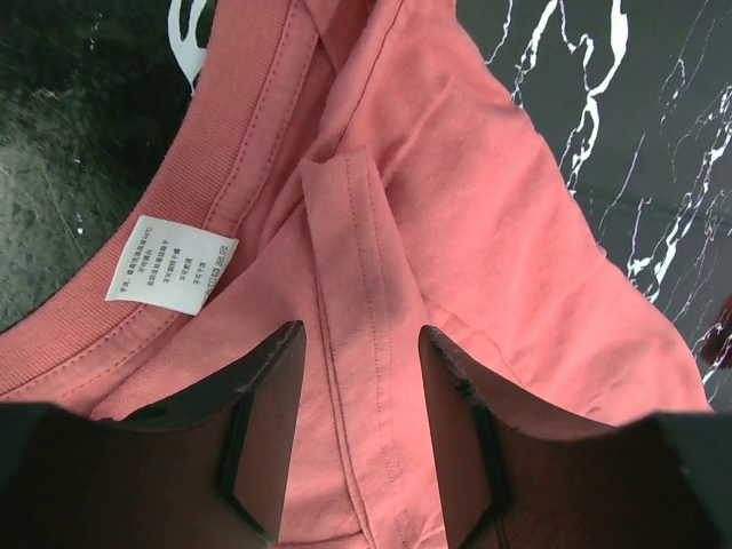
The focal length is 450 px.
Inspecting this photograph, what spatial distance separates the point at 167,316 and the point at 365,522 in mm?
136

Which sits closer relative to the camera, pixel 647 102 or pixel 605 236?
pixel 647 102

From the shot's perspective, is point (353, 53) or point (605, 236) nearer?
point (353, 53)

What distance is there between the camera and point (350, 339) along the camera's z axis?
158 mm

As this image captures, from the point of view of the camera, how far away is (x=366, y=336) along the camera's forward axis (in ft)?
0.524

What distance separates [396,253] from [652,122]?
0.181 metres

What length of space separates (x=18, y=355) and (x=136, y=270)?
4.0 centimetres

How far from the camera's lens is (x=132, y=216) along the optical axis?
4.78 inches

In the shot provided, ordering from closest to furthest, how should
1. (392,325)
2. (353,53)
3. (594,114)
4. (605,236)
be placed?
(353,53) → (392,325) → (594,114) → (605,236)

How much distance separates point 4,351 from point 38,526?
111mm

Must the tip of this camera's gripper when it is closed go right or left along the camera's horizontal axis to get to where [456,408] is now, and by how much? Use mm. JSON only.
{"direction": "right", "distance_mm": 21}

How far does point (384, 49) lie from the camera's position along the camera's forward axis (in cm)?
12.6

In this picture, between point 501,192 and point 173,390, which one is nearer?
point 173,390

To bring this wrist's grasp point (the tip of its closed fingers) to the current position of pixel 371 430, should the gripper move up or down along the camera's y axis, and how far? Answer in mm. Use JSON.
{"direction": "down", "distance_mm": 46}

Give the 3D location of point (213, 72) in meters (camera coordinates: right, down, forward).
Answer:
(-0.043, -0.058, 0.124)

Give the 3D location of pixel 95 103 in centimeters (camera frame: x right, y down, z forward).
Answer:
(-7.1, -4.6, 11.5)

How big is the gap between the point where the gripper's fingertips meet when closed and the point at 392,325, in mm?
17

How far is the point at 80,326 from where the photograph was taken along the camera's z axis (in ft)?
0.405

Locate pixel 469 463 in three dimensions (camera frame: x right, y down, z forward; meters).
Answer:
(0.019, 0.034, 0.082)

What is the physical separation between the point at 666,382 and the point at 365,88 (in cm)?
34.8

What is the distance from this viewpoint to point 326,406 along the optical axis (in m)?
0.174

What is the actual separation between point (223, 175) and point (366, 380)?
0.091 meters

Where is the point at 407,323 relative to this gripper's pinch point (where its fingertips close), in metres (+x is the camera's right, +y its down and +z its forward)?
(0.017, -0.003, 0.017)

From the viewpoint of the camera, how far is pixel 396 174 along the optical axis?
0.149 m

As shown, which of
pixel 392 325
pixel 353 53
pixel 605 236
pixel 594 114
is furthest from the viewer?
pixel 605 236

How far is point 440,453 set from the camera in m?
0.112

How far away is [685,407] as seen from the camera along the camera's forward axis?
384 millimetres
